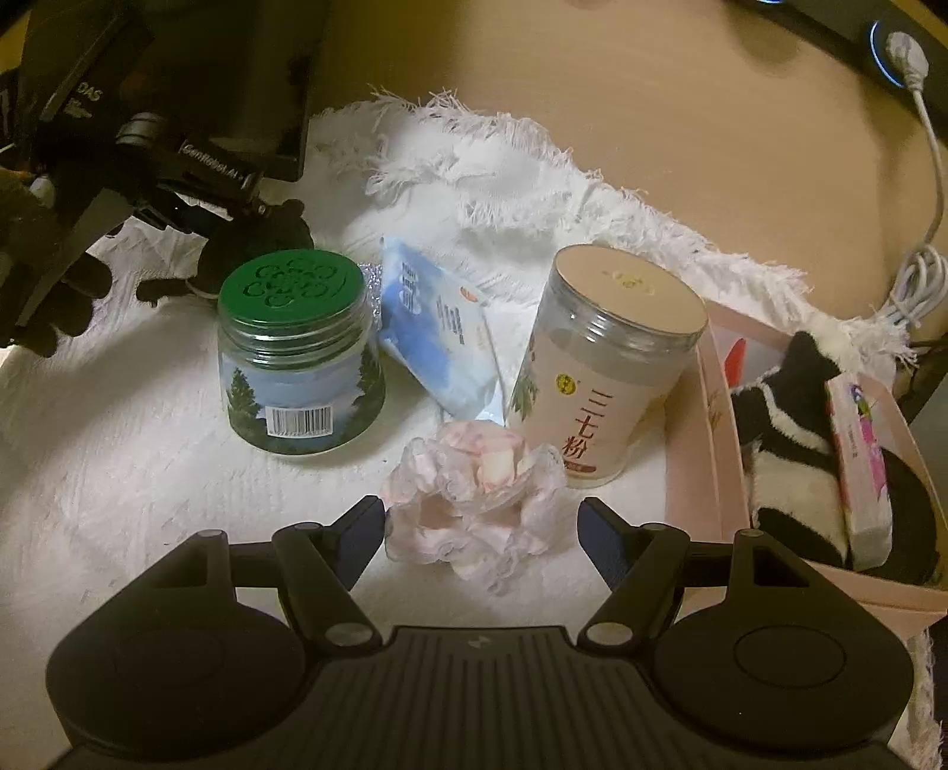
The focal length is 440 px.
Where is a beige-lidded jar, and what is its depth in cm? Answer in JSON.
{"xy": [610, 379], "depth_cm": 17.0}
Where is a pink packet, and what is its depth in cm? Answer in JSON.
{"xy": [858, 474], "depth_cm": 16.4}
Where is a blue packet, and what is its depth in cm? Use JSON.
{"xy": [445, 331], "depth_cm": 24.3}
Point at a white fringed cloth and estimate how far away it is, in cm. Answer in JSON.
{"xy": [119, 474], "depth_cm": 16.6}
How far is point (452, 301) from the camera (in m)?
0.275
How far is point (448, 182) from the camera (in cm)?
29.5
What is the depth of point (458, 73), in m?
0.288
